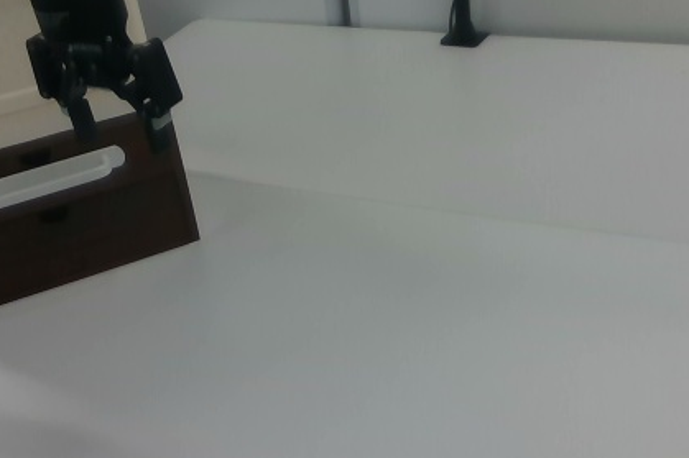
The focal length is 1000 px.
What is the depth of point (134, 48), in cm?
84.1
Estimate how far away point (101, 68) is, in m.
0.855
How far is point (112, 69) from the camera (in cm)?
86.0
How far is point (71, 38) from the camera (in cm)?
83.0
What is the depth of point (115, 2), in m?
0.839
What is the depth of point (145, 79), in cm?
84.4
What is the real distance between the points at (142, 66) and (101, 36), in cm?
4.5
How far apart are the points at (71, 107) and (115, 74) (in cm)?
8.5
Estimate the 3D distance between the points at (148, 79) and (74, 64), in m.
0.076
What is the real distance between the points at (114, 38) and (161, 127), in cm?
8.7
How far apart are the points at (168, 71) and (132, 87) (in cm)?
3.6
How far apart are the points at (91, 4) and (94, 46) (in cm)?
4.6
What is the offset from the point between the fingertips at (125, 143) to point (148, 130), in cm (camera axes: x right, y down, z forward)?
2.9, -0.7, -4.5
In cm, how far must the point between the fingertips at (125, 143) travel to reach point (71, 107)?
6.0
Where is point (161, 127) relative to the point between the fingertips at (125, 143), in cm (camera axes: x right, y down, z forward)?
4.1, -1.0, -4.5
